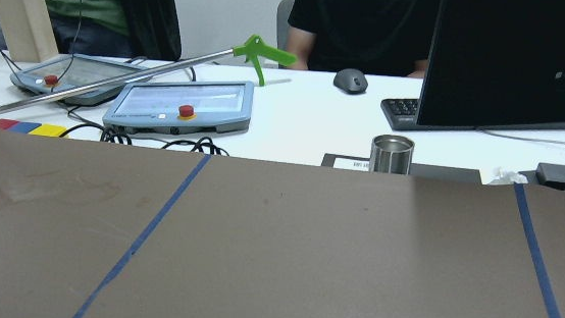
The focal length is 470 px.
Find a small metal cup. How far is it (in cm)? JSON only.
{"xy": [391, 149], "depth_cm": 63.2}
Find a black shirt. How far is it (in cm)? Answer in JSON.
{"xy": [372, 20], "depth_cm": 133.7}
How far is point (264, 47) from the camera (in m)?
1.128
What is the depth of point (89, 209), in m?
0.544
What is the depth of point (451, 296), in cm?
42.8
